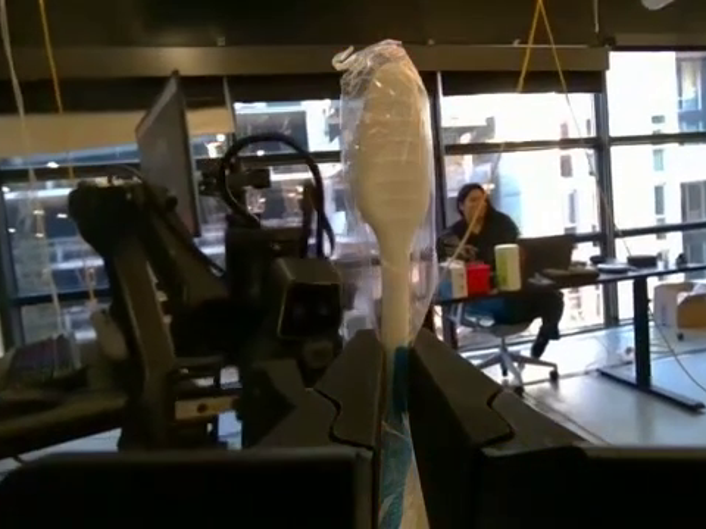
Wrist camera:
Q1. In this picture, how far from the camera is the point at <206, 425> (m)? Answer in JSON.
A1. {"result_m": 0.3}

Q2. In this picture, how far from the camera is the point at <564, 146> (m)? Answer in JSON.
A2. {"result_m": 3.8}

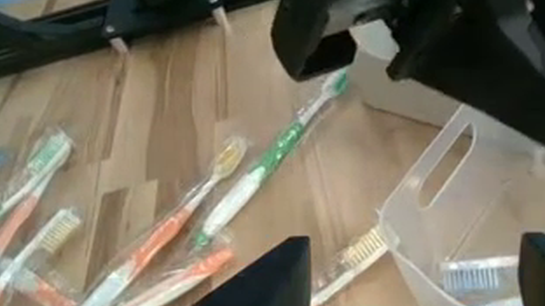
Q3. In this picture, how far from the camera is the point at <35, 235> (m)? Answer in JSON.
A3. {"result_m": 0.4}

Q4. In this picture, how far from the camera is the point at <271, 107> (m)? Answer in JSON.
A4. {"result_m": 0.5}

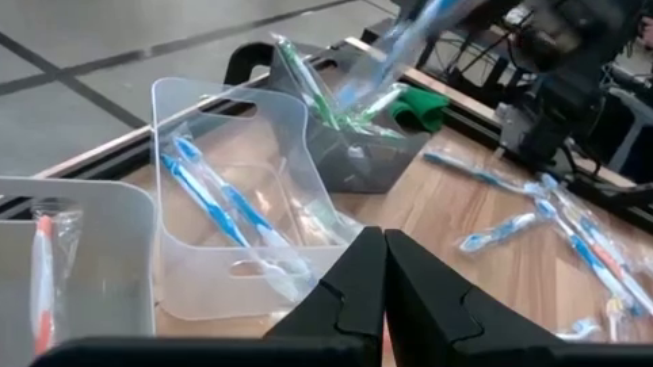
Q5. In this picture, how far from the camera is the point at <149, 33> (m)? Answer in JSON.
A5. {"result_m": 2.5}

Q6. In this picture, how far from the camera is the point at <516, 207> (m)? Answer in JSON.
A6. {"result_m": 0.6}

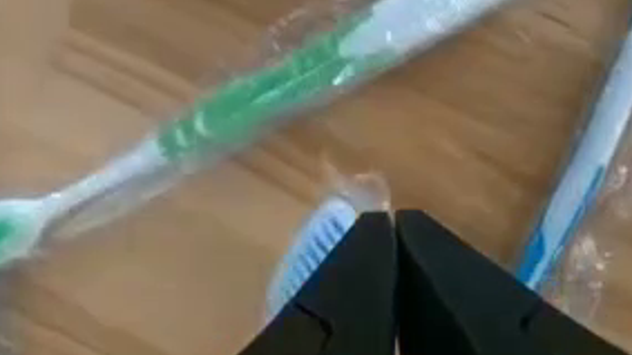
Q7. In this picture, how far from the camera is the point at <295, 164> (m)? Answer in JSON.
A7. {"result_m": 0.2}

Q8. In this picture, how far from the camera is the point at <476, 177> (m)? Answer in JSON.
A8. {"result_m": 0.2}

